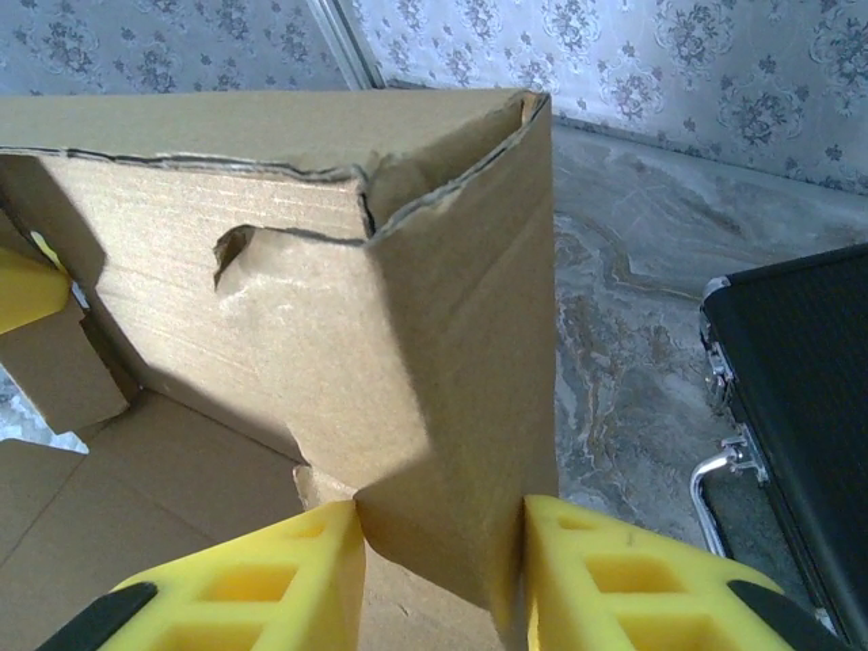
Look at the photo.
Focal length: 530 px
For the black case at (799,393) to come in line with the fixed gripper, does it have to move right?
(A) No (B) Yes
A
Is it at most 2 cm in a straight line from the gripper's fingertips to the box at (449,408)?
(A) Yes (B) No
B
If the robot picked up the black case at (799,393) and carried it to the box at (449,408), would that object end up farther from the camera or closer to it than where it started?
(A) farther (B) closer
B
